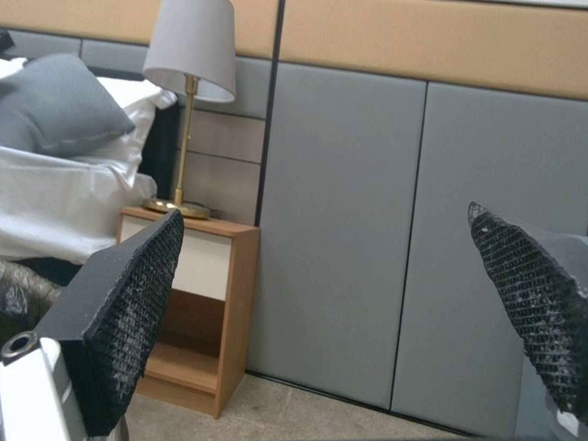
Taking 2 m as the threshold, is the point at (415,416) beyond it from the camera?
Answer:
no
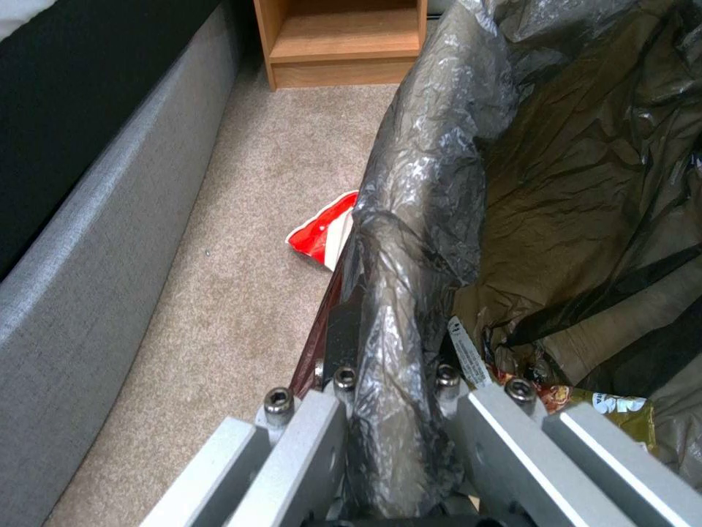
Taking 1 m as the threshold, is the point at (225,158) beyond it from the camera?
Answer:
no
